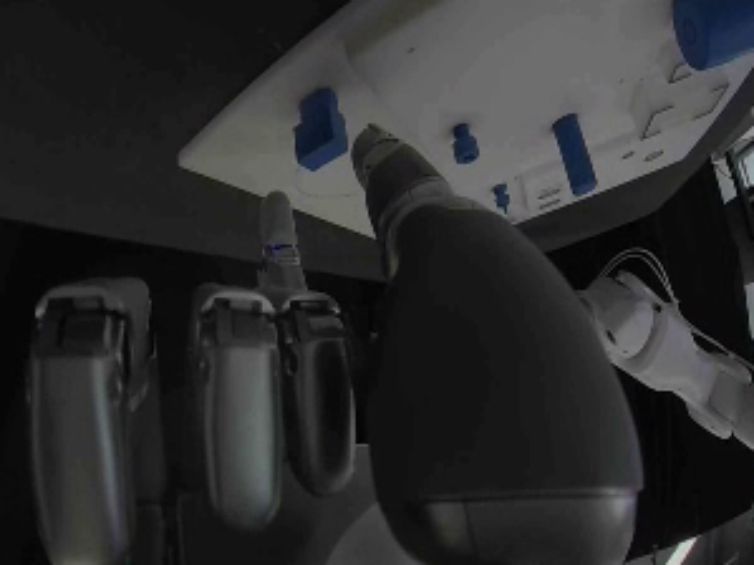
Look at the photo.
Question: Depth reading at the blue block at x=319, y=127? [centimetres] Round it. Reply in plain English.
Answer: The estimated depth of the blue block at x=319, y=127 from the camera is 14 centimetres.

